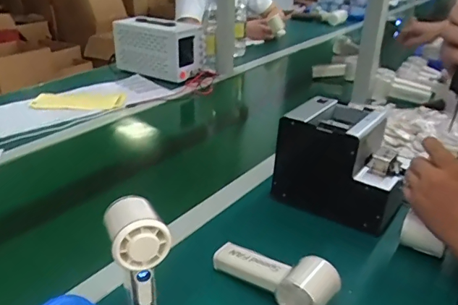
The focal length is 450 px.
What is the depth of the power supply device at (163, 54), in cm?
139.7
